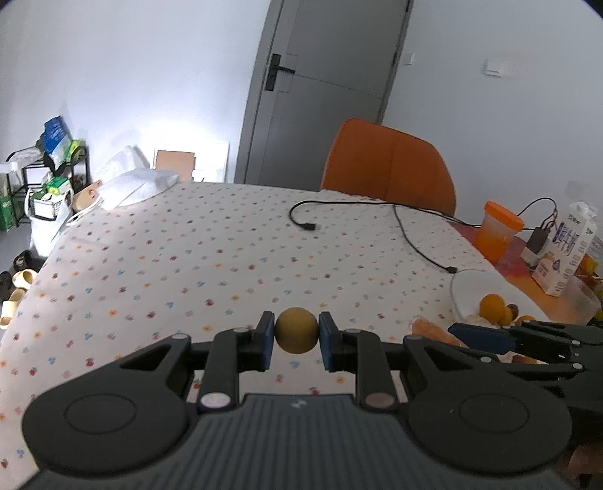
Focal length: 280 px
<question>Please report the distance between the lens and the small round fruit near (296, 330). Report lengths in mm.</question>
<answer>Approximately 131 millimetres.</answer>
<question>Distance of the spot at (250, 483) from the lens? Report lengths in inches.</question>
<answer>About 1.4 inches.</answer>
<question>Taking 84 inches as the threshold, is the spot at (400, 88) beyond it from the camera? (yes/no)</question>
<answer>No</answer>
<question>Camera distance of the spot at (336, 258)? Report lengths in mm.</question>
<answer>I'd say 360 millimetres.</answer>
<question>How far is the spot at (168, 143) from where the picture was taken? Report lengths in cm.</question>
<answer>Depth: 145.6 centimetres.</answer>
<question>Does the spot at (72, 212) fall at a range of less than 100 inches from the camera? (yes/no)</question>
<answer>Yes</answer>
